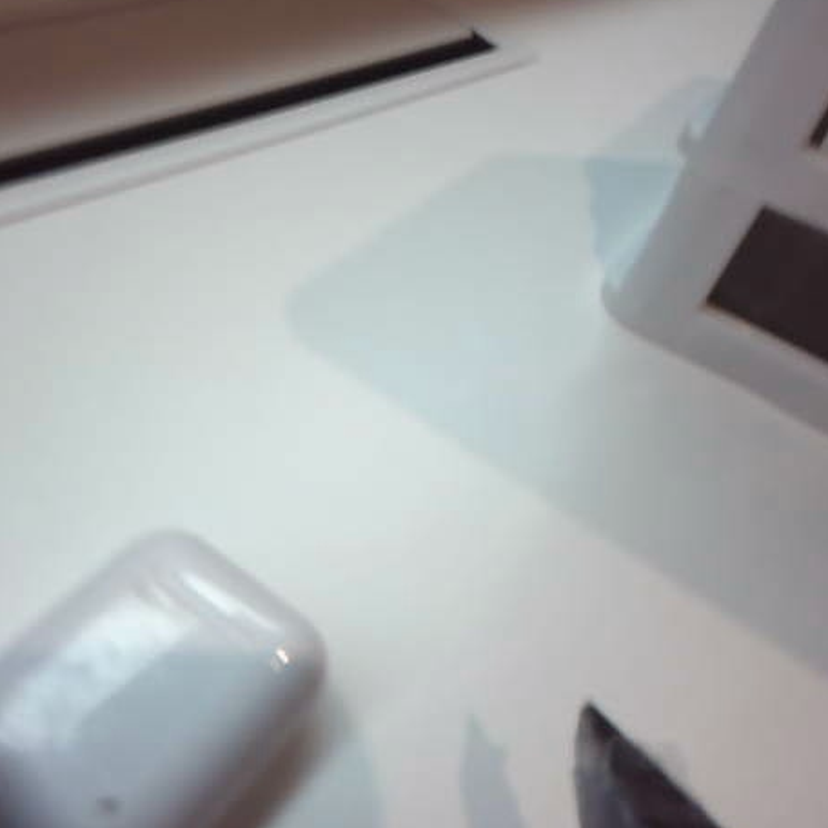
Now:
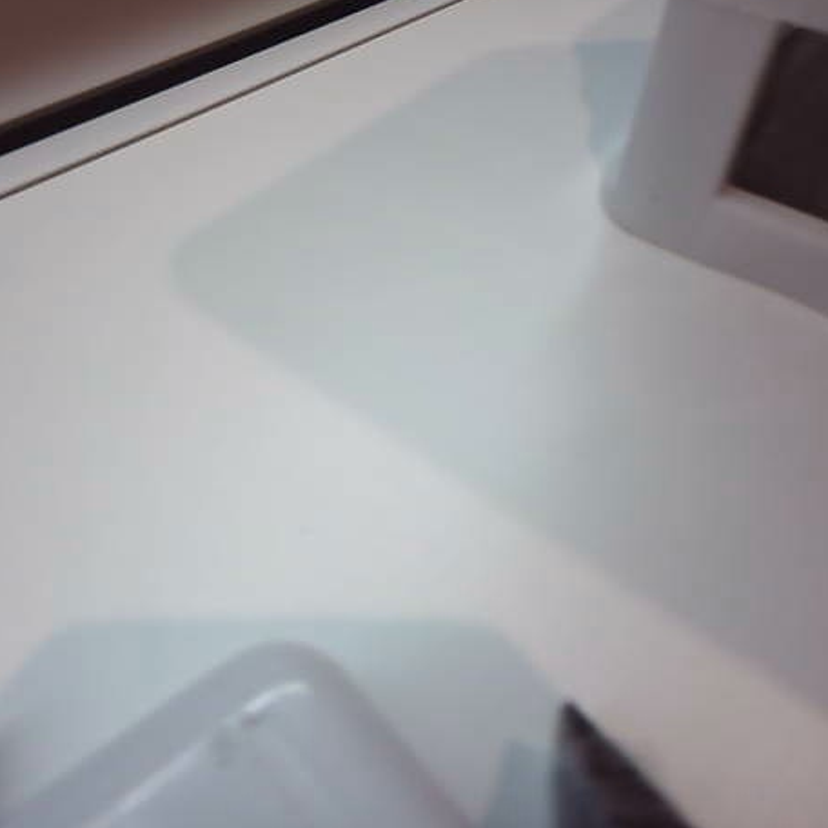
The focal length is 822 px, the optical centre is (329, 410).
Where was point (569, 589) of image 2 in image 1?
[489, 516]
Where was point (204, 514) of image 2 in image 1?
[247, 447]
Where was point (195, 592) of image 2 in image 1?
[243, 496]
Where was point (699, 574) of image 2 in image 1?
[571, 516]
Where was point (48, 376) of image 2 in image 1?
[127, 341]
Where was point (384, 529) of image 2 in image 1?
[370, 469]
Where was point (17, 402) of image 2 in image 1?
[106, 356]
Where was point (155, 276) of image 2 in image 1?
[201, 277]
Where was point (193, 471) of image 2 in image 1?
[238, 418]
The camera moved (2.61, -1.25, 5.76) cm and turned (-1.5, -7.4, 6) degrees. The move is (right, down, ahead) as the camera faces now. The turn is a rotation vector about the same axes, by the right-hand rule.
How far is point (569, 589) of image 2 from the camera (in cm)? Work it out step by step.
In image 1: (489, 516)
Lens distortion: small
With the camera's turn undone = (489, 516) rotated by (1.5, 7.4, -6) degrees = (611, 474)
Parallax in y = 474 − 589 = -115 px
Pixels from centre = 474 − 410 = 64 px
Depth = (focal length × move down − pixels from centre × move ahead) / parallax = (822 × (-1.25) − 64 × 5.76) / (-115) = (-1027.5 − 368.64) / (-115) = -1396.14 / (-115) = 12.1 cm
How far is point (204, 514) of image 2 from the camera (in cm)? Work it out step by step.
In image 1: (247, 447)
Lens distortion: small
With the camera's turn undone = (247, 447) rotated by (1.5, 7.4, -6) degrees = (356, 428)
Parallax in x = 356 − 204 = 152 px
Pixels from centre = 356 − 329 = 27 px
Depth = (focal length × move right − pixels from centre × move ahead) / parallax = (822 × 2.61 − 27 × 5.76) / 152 = (2145.42 − 155.52) / 152 = 1989.9 / 152 = 13.1 cm
